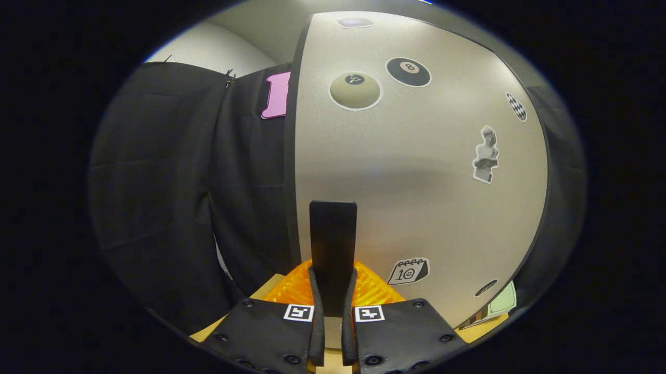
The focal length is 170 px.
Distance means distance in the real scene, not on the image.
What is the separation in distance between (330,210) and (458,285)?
0.656ft

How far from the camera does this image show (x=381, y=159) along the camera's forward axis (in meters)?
0.127

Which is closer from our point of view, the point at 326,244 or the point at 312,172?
the point at 326,244

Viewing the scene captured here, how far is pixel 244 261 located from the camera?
2.702 ft

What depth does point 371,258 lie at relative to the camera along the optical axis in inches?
5.53

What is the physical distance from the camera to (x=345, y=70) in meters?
0.119

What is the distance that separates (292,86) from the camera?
0.129 meters

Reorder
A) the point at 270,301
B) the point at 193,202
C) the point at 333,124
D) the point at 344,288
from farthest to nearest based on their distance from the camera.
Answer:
the point at 193,202
the point at 333,124
the point at 344,288
the point at 270,301

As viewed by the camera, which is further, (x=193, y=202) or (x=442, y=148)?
(x=193, y=202)

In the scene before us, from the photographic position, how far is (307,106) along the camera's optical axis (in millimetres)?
130

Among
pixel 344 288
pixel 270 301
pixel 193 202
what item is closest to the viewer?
pixel 270 301

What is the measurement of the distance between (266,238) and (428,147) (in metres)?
0.891

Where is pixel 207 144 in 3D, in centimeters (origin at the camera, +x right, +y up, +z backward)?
(-75.6, 32.0, -74.2)

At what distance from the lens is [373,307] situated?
0.060 m

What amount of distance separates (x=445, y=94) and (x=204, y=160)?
107.5 centimetres

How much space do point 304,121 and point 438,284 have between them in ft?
0.790

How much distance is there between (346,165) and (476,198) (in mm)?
133

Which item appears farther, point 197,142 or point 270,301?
point 197,142

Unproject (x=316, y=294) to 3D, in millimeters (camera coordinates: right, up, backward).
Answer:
(-10, -68, -79)

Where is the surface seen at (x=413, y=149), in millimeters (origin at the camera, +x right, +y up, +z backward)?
(66, 39, -121)

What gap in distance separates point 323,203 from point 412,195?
0.249 ft

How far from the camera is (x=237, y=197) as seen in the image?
78.1cm

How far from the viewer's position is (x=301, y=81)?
127 millimetres
